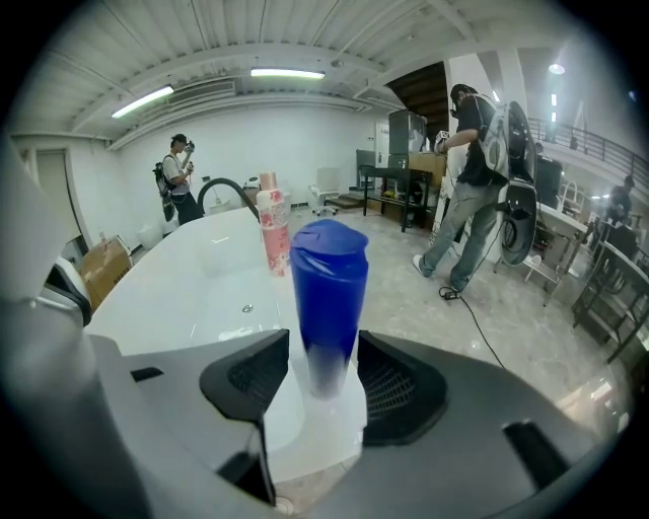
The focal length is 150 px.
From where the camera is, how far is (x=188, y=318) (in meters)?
0.678

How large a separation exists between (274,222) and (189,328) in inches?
35.24

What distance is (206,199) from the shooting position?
9.683ft

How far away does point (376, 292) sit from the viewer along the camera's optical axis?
43.03 inches

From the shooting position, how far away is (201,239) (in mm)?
1024

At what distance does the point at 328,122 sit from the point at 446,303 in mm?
4479

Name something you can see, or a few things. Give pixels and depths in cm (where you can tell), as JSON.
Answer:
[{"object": "blue bottle", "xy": [328, 304]}, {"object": "pink bottle", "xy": [273, 234], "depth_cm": 29.3}]

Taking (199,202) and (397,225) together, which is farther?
(397,225)

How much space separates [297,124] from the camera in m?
2.966

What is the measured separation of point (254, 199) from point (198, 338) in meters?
2.722

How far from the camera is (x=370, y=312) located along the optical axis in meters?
0.939

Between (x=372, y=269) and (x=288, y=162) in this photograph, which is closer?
(x=372, y=269)

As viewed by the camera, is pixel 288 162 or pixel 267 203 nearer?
pixel 267 203

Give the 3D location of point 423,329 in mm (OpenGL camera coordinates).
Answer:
(598, -446, -777)

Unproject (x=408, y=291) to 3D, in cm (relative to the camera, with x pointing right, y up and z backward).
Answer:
(63.9, -26.8, -106.6)

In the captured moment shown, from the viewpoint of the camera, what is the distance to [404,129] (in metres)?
2.120

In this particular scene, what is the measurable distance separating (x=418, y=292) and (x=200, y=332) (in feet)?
4.795

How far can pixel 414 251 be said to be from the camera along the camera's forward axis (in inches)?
61.83
